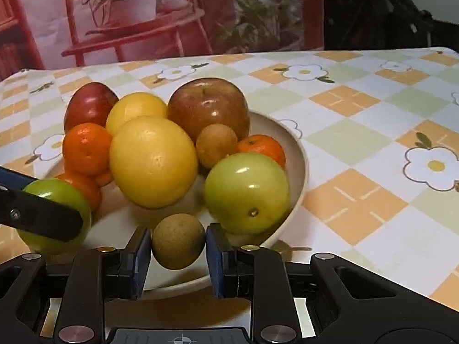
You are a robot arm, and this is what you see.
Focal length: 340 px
1. Suppose you list the objects from nearest to farthest relative to the camera. Is the red apple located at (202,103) listed earlier than the small round brown fruit located at (177,239)? Return JSON.
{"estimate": "no"}
2. If pixels are streamed from the bottom row upward, does the small round brown fruit located at (177,239) arrive after the red apple? Return JSON.
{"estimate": "no"}
